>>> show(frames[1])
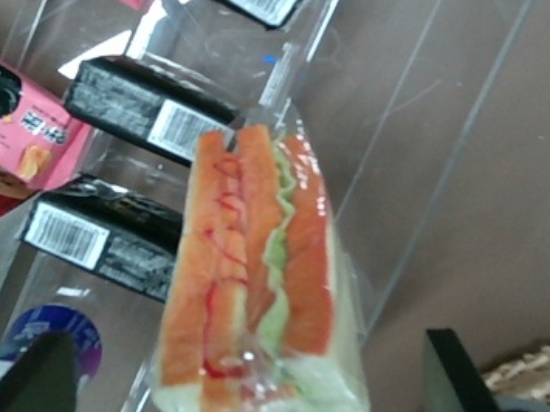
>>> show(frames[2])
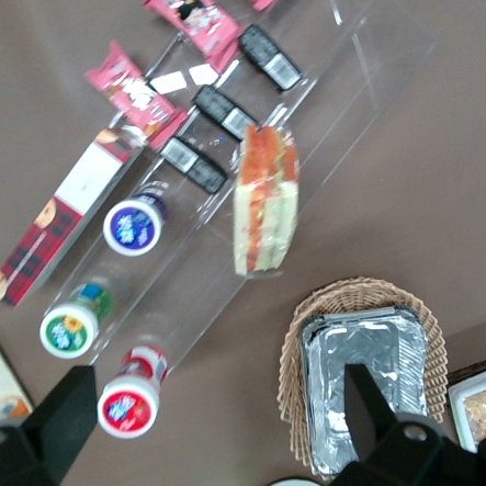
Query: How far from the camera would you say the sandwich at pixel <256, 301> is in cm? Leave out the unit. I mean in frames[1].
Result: 16.3
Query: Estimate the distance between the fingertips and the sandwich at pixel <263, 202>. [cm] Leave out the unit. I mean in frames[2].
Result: 19.8
